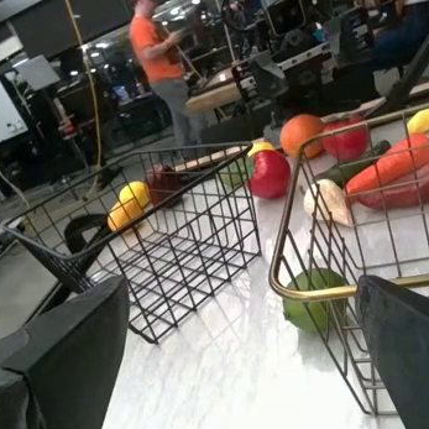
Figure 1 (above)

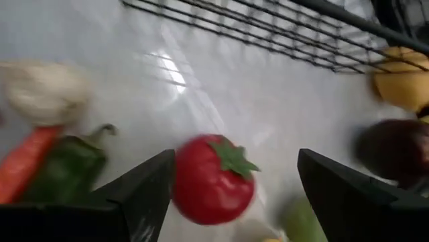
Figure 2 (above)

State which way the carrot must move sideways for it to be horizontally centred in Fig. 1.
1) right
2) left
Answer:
2) left
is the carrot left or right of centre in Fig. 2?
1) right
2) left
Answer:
2) left
